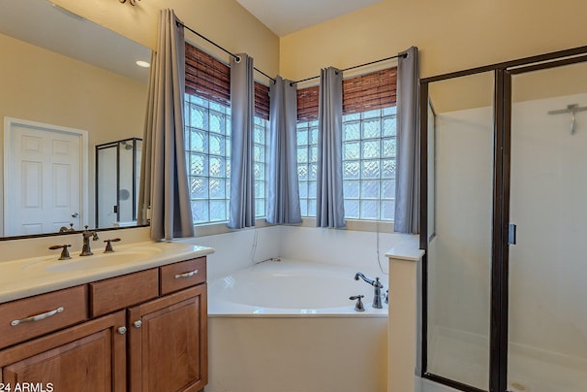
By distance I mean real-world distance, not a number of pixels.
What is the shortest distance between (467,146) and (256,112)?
178 cm

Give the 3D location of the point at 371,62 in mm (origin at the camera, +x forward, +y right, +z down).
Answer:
(2468, 672, -1147)

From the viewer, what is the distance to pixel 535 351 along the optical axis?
1.86 metres

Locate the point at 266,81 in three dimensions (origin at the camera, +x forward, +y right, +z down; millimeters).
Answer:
(2809, -262, -1116)

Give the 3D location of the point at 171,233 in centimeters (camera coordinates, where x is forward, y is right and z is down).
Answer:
(179, -77, 24)

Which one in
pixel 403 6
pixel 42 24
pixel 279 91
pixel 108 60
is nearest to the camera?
pixel 42 24

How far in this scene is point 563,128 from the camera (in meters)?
1.88

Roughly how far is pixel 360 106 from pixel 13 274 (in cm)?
249

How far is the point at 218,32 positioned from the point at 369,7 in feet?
4.33

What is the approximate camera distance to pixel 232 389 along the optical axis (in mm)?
1692

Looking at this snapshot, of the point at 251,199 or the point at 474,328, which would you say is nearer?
the point at 474,328

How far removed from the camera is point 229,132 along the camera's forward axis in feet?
8.22

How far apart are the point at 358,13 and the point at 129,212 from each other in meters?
2.48

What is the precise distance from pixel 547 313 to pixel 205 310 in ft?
7.36

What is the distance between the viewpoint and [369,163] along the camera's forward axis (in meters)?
2.60

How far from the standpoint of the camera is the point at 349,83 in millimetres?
2607

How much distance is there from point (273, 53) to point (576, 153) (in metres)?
2.59

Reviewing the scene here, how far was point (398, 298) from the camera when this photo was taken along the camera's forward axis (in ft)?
4.94

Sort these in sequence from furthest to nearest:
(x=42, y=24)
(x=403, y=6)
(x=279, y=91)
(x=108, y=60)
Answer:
(x=279, y=91)
(x=403, y=6)
(x=108, y=60)
(x=42, y=24)

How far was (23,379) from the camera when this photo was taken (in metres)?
0.94

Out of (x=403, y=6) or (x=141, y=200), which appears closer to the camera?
(x=141, y=200)

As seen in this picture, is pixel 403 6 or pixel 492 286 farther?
pixel 403 6

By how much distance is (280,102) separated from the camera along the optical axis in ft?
9.25
